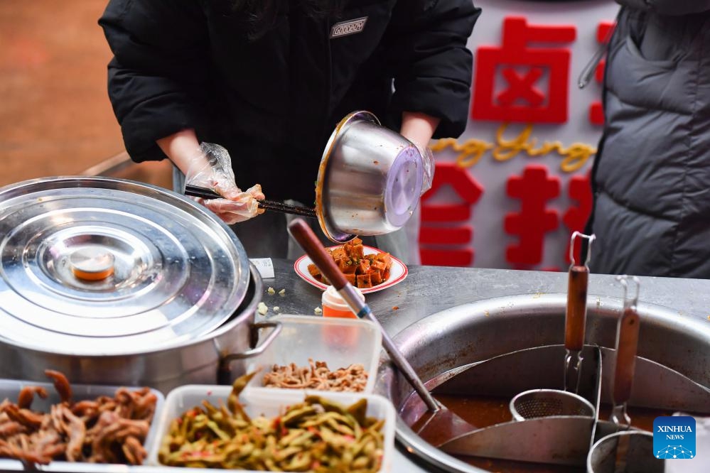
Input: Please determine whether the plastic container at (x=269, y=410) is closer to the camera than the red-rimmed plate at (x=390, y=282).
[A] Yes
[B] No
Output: A
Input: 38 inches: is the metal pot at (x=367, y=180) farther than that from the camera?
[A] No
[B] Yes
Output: B
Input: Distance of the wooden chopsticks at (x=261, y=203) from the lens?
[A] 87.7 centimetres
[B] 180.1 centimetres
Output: B
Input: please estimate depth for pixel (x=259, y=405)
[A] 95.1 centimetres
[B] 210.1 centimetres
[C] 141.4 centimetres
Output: C
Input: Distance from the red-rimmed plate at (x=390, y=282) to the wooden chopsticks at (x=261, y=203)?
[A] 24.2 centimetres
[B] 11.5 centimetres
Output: A
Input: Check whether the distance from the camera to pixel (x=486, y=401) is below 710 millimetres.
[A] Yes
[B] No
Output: B
